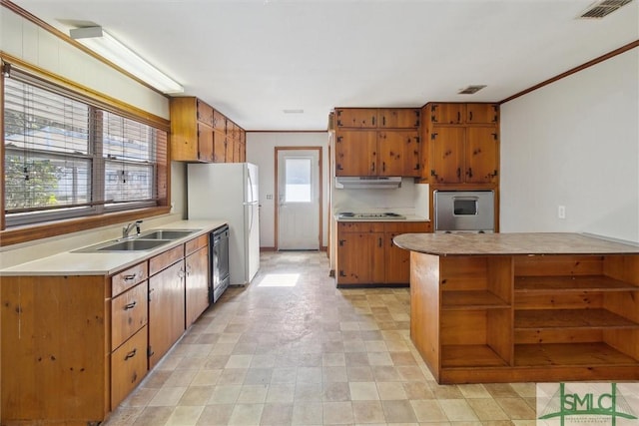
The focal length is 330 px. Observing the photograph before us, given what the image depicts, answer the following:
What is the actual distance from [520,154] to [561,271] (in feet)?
5.95

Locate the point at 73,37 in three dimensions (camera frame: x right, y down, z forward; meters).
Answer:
(-1.68, -1.20, 2.27)

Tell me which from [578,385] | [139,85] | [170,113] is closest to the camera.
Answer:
[578,385]

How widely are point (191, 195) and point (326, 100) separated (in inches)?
84.0

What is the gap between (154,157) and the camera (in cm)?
370

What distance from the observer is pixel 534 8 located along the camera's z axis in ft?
6.77

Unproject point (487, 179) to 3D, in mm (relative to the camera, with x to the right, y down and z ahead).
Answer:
(2204, -445, 4355)

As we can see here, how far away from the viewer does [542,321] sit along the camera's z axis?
94.4 inches

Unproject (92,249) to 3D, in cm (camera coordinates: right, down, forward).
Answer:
(-166, 27, 243)

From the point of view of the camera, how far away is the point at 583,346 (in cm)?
254

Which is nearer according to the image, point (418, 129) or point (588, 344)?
point (588, 344)

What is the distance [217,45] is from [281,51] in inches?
19.4

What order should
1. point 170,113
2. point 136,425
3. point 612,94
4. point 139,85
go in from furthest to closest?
point 170,113 > point 139,85 > point 612,94 > point 136,425

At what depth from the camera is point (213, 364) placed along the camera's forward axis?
2.52 m

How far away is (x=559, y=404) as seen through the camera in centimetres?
205

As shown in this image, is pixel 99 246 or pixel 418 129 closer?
pixel 99 246

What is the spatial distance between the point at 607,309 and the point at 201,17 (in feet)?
11.8

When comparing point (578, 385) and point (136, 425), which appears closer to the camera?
point (136, 425)

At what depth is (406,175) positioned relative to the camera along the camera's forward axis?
465 centimetres

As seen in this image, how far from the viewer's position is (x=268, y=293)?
4.16m

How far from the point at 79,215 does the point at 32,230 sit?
1.68 ft

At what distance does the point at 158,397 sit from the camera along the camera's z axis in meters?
2.13

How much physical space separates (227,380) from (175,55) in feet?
8.44
